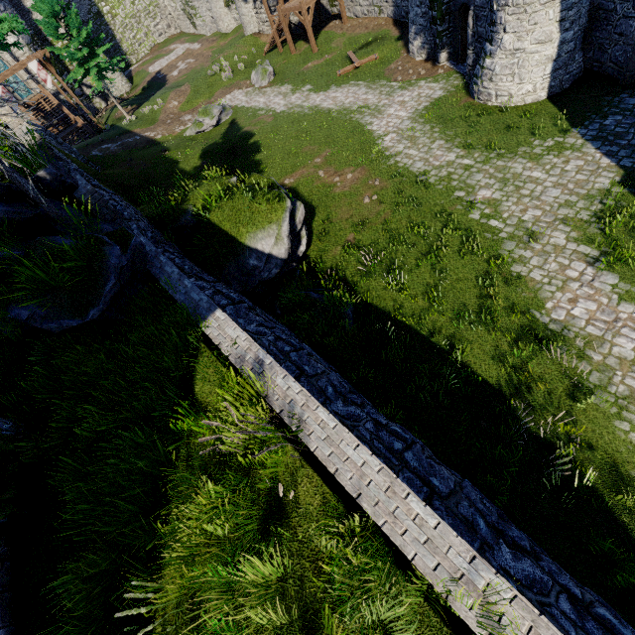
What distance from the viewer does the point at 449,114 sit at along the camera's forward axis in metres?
15.6

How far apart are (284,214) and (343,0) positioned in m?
30.0

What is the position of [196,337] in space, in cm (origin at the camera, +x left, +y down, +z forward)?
(227, 38, 598)

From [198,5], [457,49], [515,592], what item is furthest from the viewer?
[198,5]

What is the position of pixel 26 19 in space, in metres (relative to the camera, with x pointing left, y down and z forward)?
(32.50, -33.28, 35.44)

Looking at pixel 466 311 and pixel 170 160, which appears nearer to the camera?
pixel 466 311

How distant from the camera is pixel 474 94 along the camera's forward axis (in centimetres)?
1541

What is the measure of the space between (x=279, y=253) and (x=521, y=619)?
9322mm

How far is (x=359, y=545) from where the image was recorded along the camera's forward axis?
3.18 m

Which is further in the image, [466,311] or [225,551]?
[466,311]

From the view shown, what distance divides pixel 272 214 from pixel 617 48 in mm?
15420

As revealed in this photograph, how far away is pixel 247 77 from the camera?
29.6 metres

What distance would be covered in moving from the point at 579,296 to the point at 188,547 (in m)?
10.7

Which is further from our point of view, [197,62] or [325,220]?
[197,62]

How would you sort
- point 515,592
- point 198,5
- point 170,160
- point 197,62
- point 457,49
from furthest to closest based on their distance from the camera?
point 198,5, point 197,62, point 170,160, point 457,49, point 515,592

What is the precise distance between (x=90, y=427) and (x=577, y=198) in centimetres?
1464

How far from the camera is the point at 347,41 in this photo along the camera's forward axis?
83.8 ft

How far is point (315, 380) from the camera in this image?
19.1ft

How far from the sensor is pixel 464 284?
10227 millimetres

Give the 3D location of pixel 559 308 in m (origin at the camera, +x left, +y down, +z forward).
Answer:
(-6.72, -0.26, 8.83)

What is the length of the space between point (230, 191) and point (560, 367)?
1122 centimetres

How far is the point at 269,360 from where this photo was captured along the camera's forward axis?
5.04 m

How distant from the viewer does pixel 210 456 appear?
14.7ft
